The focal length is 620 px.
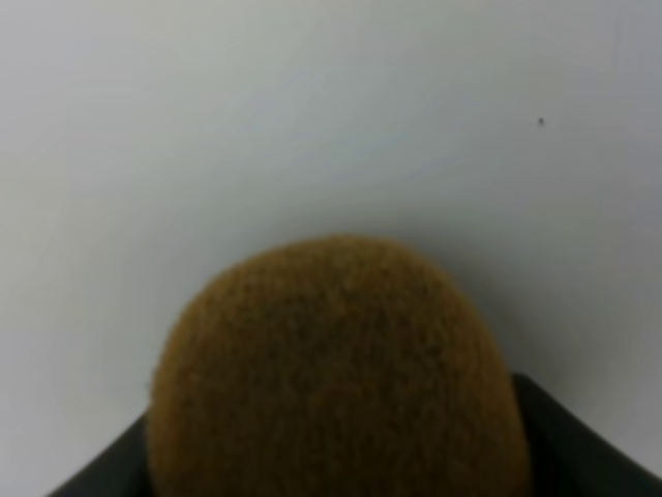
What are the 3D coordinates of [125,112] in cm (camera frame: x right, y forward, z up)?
(-3.6, 11.2, 2.5)

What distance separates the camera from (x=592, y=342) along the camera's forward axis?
132 millimetres

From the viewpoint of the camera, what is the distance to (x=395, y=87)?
110mm

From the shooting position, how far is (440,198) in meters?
0.12

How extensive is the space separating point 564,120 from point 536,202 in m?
0.02

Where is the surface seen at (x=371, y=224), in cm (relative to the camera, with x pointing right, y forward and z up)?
(0.8, 12.0, 0.6)

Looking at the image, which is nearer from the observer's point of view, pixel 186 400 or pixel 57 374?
pixel 186 400

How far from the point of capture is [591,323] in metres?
0.13

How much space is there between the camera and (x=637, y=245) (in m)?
0.12

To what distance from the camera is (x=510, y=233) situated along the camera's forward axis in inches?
4.81

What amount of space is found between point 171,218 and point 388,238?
0.138ft

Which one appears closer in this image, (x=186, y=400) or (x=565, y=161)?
(x=186, y=400)

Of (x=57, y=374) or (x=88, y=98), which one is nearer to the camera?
(x=88, y=98)

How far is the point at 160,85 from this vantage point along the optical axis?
0.361 feet

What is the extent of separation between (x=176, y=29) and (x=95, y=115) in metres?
0.02

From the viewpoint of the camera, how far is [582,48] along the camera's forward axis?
0.11 meters

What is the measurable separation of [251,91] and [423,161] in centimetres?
3.4

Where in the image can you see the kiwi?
[337, 372]
